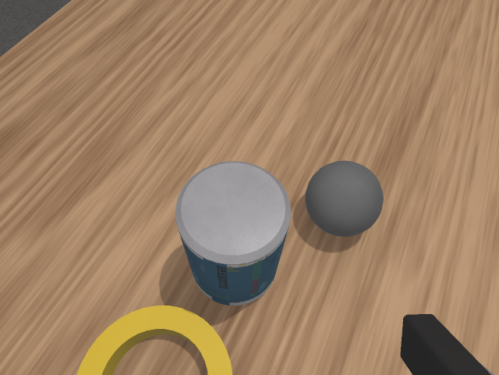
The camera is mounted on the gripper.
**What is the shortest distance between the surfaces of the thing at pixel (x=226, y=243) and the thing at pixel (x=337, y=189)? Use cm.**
Approximately 3.7 cm.

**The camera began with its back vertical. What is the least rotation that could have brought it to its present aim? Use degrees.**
Approximately 59°.

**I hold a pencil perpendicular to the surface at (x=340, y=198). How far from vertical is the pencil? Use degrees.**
Approximately 35°.

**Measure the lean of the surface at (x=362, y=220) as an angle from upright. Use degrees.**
Approximately 25°.

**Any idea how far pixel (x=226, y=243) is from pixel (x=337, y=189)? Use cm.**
Approximately 11.8 cm.

